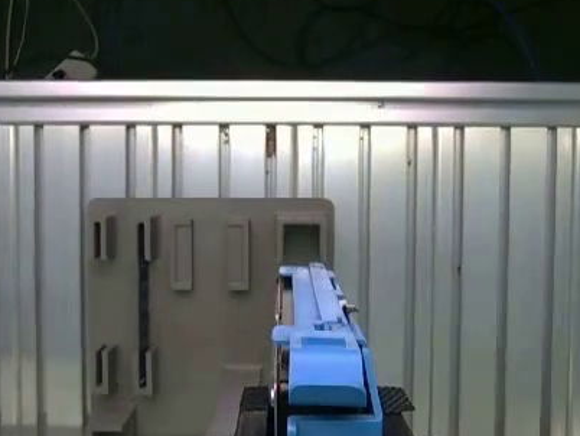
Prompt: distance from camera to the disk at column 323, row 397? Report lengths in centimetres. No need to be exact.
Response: Approximately 13 cm.

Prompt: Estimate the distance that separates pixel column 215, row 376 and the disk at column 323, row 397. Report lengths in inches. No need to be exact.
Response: 15 in

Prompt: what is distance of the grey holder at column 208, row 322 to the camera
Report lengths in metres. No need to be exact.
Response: 0.49 m from the camera.

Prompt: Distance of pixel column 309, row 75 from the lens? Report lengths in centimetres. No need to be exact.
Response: Around 127 cm.

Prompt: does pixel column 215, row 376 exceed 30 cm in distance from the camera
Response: yes

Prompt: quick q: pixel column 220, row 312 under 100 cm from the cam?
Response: yes

